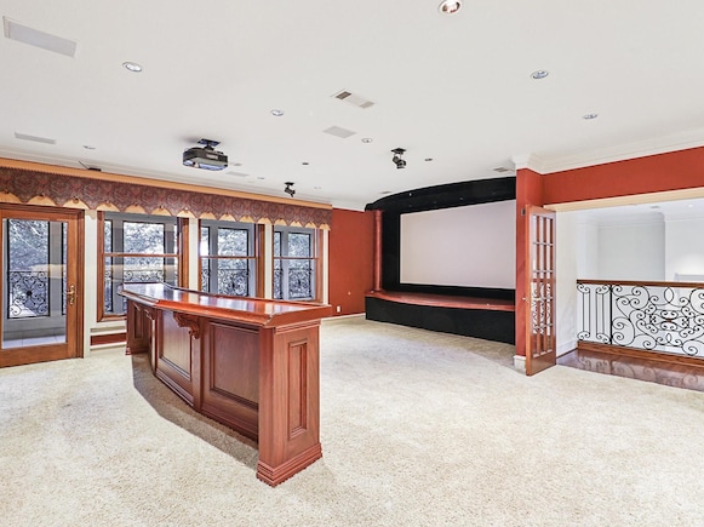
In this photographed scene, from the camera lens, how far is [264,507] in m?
2.04

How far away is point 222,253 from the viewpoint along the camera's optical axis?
7.23 m

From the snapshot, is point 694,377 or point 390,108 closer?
point 390,108

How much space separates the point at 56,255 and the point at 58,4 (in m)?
4.21

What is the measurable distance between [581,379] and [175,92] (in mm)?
5063

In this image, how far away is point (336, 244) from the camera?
8.66 metres

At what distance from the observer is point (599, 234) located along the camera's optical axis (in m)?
10.9

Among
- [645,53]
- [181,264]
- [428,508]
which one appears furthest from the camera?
[181,264]

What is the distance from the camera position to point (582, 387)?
416 cm

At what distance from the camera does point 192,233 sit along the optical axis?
633 cm

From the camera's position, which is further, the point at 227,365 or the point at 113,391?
the point at 113,391

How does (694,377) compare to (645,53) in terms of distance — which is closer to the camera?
(645,53)

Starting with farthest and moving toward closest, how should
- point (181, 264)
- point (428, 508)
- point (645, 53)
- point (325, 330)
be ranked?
1. point (325, 330)
2. point (181, 264)
3. point (645, 53)
4. point (428, 508)

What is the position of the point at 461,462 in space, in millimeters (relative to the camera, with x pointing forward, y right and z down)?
(2557, 723, 1322)

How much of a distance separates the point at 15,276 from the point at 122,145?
7.48 ft

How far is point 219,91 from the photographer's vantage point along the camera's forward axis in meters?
3.03

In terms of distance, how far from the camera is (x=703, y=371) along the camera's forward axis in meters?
4.81

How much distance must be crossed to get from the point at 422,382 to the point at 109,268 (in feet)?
16.2

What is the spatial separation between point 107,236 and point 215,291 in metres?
2.04

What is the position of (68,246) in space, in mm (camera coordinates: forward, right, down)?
(5156, -3933, -235)

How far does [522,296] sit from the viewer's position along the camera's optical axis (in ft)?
15.9

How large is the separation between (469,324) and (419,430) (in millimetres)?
4148

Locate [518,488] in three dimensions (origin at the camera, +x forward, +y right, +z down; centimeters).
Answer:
(226, 97, 132)
